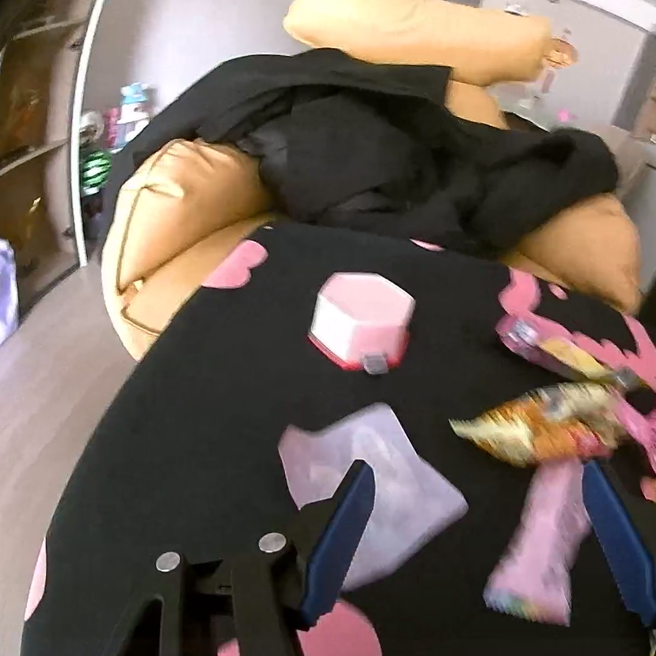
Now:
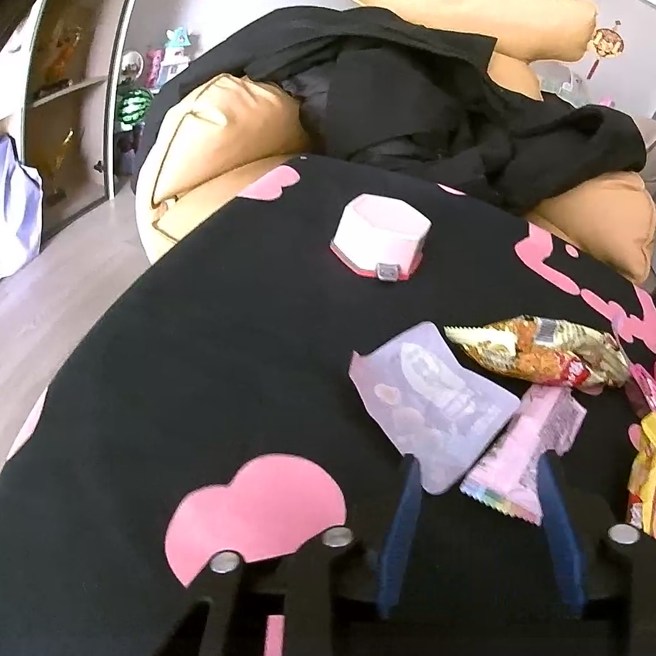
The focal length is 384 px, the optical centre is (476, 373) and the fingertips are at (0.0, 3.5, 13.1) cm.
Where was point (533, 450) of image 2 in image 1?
[553, 543]
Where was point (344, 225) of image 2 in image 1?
[321, 316]
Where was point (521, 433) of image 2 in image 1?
[538, 528]
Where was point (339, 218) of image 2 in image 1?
[315, 305]
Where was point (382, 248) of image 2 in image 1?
[366, 339]
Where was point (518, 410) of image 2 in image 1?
[531, 503]
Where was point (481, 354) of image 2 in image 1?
[495, 448]
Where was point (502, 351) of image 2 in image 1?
[516, 443]
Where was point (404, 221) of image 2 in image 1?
[386, 306]
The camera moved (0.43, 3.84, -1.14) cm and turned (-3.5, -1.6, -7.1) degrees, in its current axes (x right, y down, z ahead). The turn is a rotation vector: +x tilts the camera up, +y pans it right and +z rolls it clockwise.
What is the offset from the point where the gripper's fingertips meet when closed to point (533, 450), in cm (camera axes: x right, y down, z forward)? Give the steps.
Match in image 1: (553, 543)
Lens distortion: too large to triangulate
Depth ~ 18.3 cm
Right of the camera = (x - centre x) * depth / focal length = (533 - 476) * 18.3 / 384 = 2.7 cm
Down from the camera = (y - centre y) * depth / focal length = (450 - 373) * 18.3 / 384 = 3.7 cm
From the fingertips = (right, down, depth) - fingertips = (2.7, 3.7, 18.3) - (0.0, 3.5, 13.1) = (2.7, 0.2, 5.2) cm
Would the fingertips close on that exact spot? no
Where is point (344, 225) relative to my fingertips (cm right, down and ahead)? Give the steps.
Match in image 1: (321, 316)
Lens distortion: too large to triangulate
Depth ~ 23.6 cm
Right of the camera ~ -9.0 cm
Down from the camera ~ -10.0 cm
From the fingertips = (right, down, depth) - fingertips = (-9.0, -10.0, 23.6) - (0.0, 3.5, 13.1) = (-9.0, -13.5, 10.5) cm
Would the fingertips close on that exact spot? no
